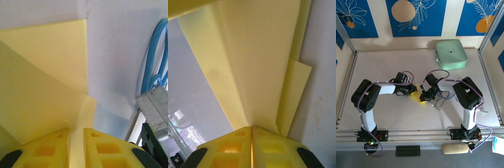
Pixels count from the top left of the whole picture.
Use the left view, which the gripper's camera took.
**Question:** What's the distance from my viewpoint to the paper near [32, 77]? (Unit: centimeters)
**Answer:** Approx. 6 centimeters

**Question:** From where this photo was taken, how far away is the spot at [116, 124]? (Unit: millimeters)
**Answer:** Approx. 183 millimeters

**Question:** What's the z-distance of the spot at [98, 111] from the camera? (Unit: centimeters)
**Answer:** Approx. 13 centimeters

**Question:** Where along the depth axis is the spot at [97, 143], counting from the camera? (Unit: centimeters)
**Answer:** Approx. 7 centimeters

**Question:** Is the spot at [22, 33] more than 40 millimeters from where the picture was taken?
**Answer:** Yep

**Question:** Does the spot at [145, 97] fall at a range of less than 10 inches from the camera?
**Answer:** Yep

